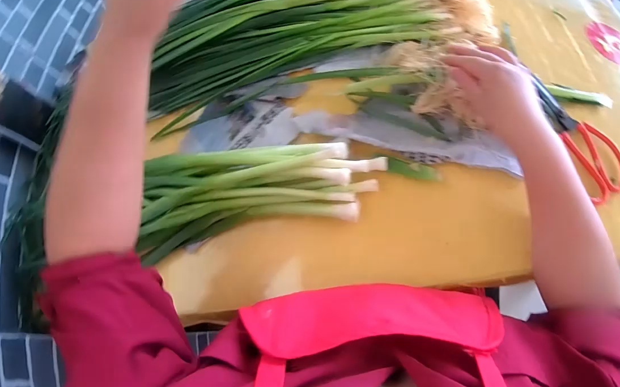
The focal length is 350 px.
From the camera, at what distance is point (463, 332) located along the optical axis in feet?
0.752

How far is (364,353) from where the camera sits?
224 mm

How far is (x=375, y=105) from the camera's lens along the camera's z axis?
16.53 inches

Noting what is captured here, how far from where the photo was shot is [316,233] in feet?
1.368

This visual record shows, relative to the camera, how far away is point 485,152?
14.13 inches

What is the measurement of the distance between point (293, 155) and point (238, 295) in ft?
0.790

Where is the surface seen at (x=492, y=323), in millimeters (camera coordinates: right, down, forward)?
(150, 104, 244)

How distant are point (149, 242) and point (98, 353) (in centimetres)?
24.1

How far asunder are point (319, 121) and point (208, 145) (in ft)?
0.534

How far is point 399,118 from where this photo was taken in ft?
1.337

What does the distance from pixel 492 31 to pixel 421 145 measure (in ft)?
0.693

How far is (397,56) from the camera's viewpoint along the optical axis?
41.6 cm

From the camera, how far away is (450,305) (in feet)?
0.876

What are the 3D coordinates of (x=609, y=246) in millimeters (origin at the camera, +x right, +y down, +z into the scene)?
(286, 37, 240)

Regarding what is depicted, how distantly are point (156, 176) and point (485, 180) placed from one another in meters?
0.391

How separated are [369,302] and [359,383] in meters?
0.080

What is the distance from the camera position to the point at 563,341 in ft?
0.726

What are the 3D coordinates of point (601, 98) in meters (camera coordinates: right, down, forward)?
(0.371, -0.150, 0.328)
